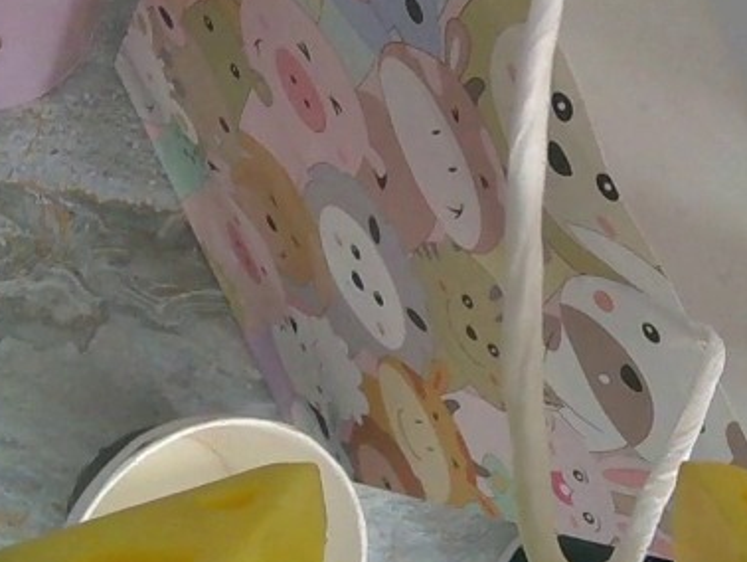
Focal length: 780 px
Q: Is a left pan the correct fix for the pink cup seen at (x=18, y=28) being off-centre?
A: yes
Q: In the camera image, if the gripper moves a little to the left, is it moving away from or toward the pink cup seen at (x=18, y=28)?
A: toward
